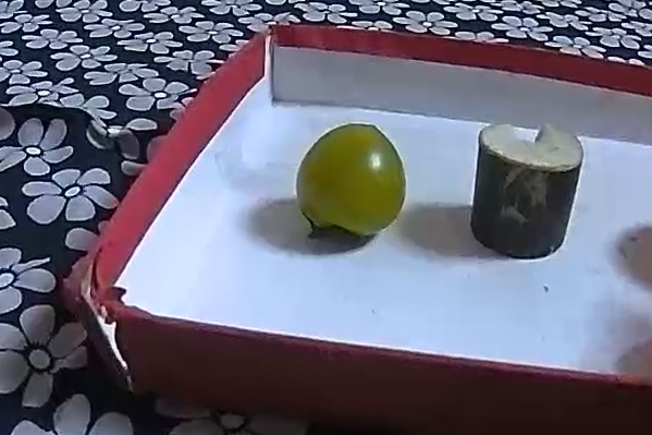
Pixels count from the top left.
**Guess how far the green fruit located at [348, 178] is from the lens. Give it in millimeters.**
Maybe 243 mm.

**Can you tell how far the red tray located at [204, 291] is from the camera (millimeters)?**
The camera is 235 mm from the red tray located at [204, 291].

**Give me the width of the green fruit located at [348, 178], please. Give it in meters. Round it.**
I'd say 0.03 m.

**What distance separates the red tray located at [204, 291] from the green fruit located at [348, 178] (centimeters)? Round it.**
roughly 6 cm

